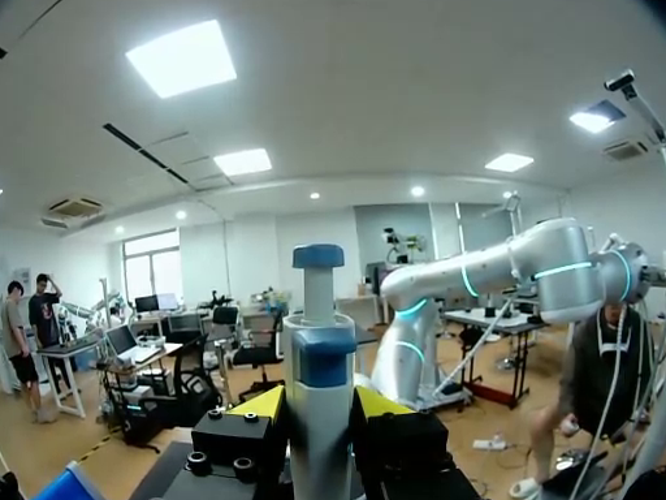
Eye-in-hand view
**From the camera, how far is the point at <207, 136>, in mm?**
About 2317 mm.

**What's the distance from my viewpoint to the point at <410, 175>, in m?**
About 4.090 m.

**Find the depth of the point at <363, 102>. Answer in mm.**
About 2187 mm.

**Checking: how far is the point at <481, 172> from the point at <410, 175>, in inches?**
About 50.7 in.

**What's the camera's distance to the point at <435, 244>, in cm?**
About 564.7 cm.

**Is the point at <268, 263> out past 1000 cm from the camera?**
No.

